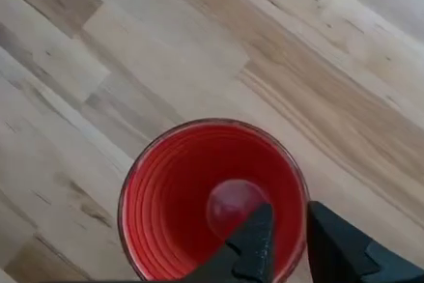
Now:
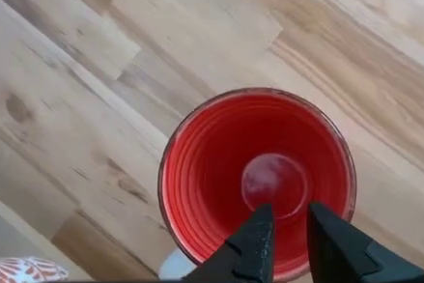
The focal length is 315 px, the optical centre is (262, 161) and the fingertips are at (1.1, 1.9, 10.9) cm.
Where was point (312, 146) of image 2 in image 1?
[273, 175]
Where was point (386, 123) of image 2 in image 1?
[349, 152]
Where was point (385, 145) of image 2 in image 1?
[348, 173]
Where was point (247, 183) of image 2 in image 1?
[211, 207]
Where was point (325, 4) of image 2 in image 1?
[291, 38]
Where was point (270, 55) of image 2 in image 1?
[238, 83]
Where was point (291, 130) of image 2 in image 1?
[253, 159]
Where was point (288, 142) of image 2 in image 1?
[251, 169]
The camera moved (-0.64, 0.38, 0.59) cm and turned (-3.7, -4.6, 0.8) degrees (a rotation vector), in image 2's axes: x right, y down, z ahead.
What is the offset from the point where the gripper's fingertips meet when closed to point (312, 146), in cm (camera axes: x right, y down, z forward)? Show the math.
In image 1: (273, 175)
Lens distortion: small
With the camera's turn undone = (273, 175) rotated by (3.7, 4.6, -0.8) degrees = (298, 154)
Parallax in x = 298 - 312 = -14 px
Pixels from centre = 298 - 262 = 36 px
Depth = (focal length * move right - pixels from centre * move ahead) / parallax = (315 * (-0.64) - 36 * 0.59) / (-14) = (-201.6 - 21.24) / (-14) = -222.84 / (-14) = 15.9 cm
Right of the camera = (x - centre x) * depth / focal length = (312 - 262) * 15.9 / 315 = 2.5 cm
Down from the camera = (y - centre y) * depth / focal length = (146 - 161) * 15.9 / 315 = -0.8 cm
Offset = (right, down, depth) - fingertips = (2.5, -0.8, 15.9) - (1.1, 1.9, 10.9) = (1.4, -2.7, 5.0) cm
Between the fingers? no
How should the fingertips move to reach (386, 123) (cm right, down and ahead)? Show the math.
In image 1: (349, 152)
Lens distortion: small
With the camera's turn undone = (349, 152) rotated by (3.7, 4.6, -0.8) degrees = (377, 130)
Parallax in x = 377 - 386 = -9 px, too small to triangulate
Estimated depth ≈ 23.4 cm
Right of the camera = (x - centre x) * depth / focal length = (386 - 262) * 23.4 / 315 = 9.2 cm
Down from the camera = (y - centre y) * depth / focal length = (123 - 161) * 23.4 / 315 = -2.8 cm
Offset = (right, down, depth) - fingertips = (9.2, -2.8, 23.4) - (1.1, 1.9, 10.9) = (8.1, -4.7, 12.5) cm
Between the fingers? no
